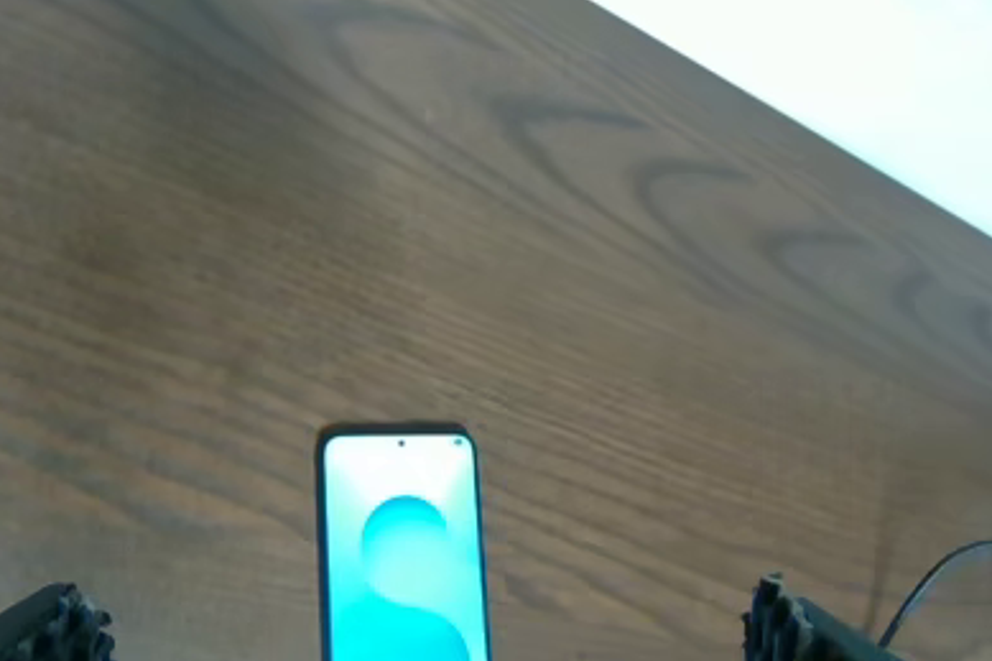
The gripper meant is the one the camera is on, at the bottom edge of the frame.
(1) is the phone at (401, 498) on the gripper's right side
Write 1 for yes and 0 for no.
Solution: 0
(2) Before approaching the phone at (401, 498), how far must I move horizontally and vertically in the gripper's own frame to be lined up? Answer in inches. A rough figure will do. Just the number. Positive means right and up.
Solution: [-1, -6]
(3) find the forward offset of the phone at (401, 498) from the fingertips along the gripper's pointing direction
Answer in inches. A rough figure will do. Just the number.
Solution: 9
